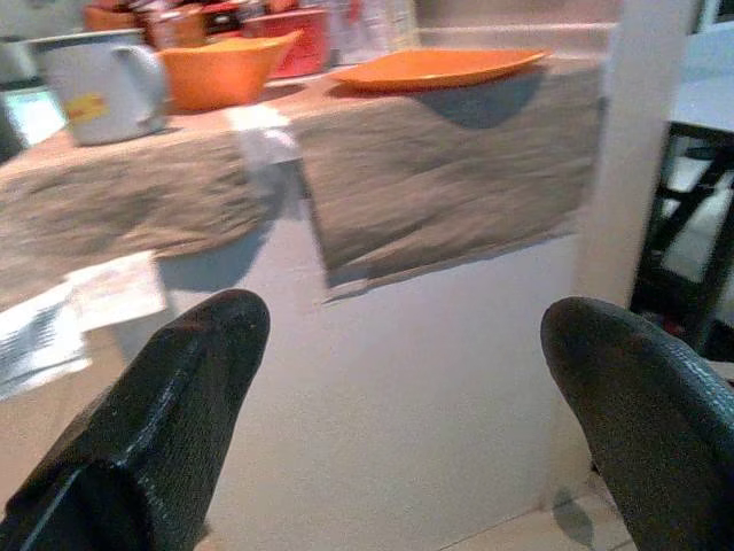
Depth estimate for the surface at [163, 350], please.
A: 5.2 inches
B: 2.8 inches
B

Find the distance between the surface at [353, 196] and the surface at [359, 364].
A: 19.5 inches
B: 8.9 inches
B

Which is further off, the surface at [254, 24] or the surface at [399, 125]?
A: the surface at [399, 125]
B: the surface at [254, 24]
B

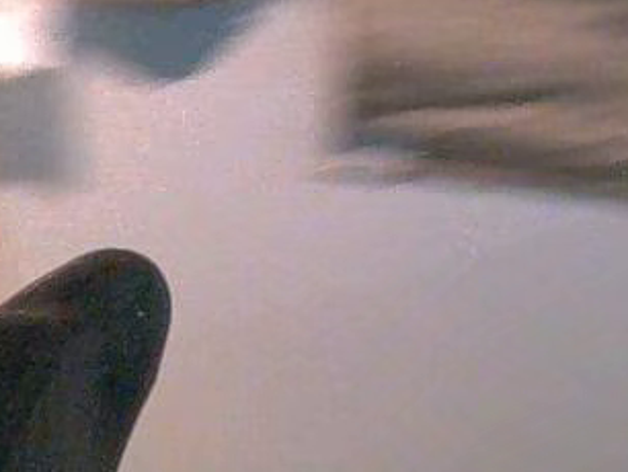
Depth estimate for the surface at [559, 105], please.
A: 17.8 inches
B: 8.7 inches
A

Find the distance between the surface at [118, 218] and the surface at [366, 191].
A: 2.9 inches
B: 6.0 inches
B

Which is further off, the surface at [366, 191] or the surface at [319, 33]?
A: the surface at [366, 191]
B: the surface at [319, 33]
A

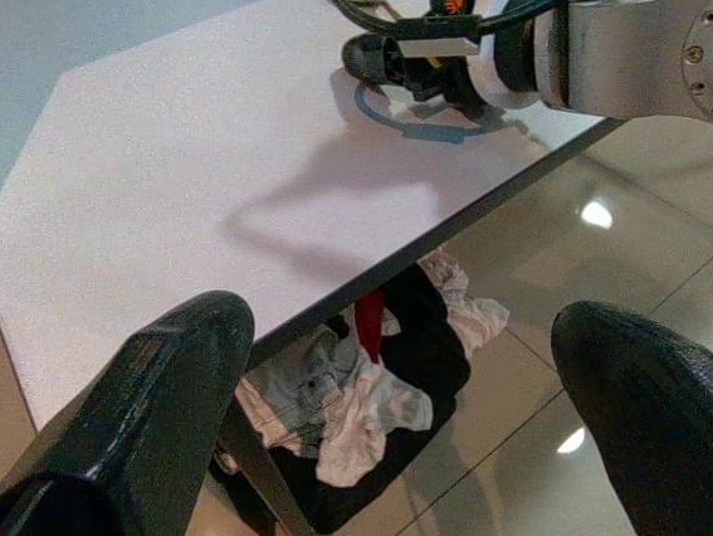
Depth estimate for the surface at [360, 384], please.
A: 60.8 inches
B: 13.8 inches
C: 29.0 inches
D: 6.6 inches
C

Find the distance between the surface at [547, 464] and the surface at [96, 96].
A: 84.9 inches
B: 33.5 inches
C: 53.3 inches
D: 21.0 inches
B

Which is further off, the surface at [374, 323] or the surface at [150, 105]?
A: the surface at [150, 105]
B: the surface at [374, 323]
B

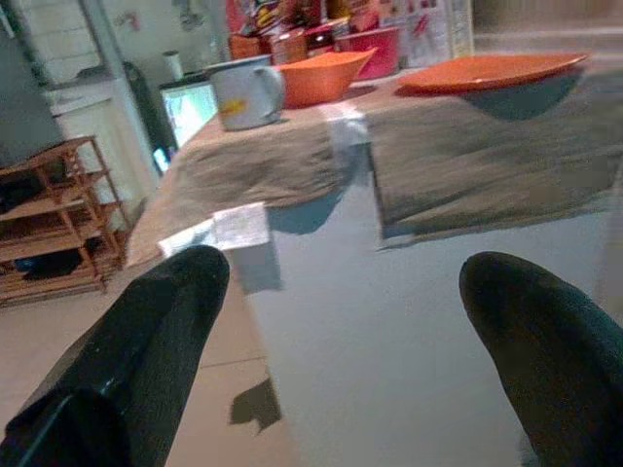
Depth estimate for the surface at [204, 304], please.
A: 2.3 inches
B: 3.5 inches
B

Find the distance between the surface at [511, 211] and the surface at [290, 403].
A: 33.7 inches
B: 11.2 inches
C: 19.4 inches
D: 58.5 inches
C

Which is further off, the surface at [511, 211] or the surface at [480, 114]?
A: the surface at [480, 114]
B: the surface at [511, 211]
B

